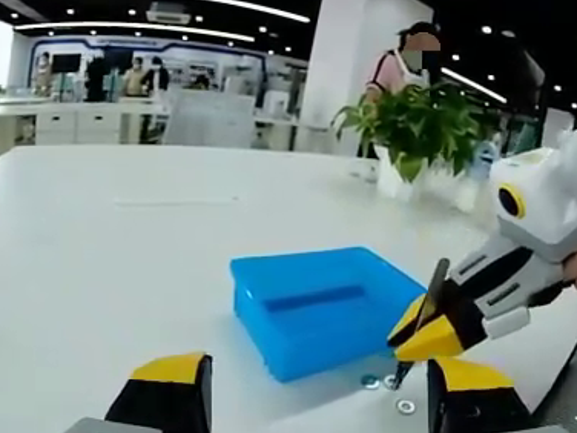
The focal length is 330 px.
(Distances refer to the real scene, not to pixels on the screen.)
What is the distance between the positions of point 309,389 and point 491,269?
0.568ft

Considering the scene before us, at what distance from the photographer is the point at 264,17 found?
438.0 cm

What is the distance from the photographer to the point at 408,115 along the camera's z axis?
0.705m

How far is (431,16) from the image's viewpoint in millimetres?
2844

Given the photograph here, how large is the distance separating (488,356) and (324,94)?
324.9 centimetres

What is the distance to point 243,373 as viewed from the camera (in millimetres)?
245

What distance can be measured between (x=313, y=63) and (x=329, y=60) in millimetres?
316

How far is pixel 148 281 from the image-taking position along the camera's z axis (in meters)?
0.342

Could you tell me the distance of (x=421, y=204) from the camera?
814 mm

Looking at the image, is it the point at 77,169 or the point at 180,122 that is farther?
the point at 180,122

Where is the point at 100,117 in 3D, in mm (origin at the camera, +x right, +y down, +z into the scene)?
(-1493, -743, 2150)

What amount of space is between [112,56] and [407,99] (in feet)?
16.620

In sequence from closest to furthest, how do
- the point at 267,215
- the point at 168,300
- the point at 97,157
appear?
the point at 168,300, the point at 267,215, the point at 97,157

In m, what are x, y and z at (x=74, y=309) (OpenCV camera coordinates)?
(-0.219, 0.095, 0.268)

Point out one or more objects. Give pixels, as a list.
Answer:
- white table (46, 264)

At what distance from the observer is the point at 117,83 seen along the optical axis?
4230 mm

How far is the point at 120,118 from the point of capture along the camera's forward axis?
2233mm

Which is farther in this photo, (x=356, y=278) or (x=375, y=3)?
(x=375, y=3)
